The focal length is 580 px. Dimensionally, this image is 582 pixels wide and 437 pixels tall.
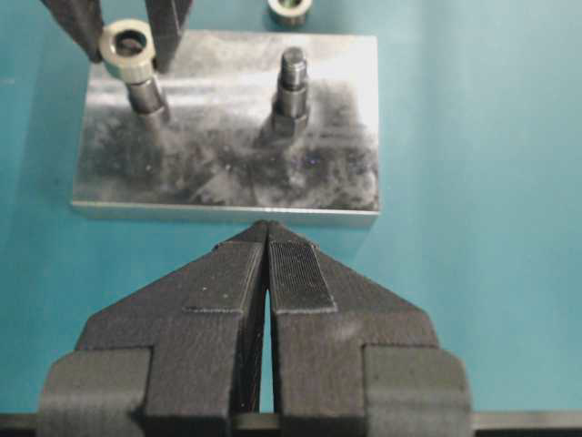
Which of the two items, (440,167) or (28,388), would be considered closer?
(28,388)

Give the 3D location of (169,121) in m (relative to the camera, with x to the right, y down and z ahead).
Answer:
(-0.056, -0.047, 0.290)

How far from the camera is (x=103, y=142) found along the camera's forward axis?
0.938 ft

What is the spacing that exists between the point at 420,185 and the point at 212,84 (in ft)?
0.394

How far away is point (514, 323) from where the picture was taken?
282 mm

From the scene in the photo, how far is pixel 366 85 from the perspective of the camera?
29.9 centimetres

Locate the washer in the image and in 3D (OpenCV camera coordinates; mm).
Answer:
(125, 50), at (-64, -68, 240)

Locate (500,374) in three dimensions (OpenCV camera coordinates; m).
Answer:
(0.105, 0.076, 0.274)

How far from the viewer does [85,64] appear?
0.324 meters

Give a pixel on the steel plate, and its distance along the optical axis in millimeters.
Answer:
(228, 174), 282 millimeters

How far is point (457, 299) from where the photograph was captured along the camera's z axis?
28.5 cm

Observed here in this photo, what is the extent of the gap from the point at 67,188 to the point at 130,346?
23.9cm

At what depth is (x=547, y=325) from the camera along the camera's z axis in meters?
0.282

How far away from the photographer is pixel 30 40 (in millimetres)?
328

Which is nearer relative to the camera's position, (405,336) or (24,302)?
(405,336)

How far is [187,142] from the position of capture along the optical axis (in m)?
0.286

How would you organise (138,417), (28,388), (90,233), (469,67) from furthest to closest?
(469,67) → (90,233) → (28,388) → (138,417)

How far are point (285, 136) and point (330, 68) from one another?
45 millimetres

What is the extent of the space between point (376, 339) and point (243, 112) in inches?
8.77
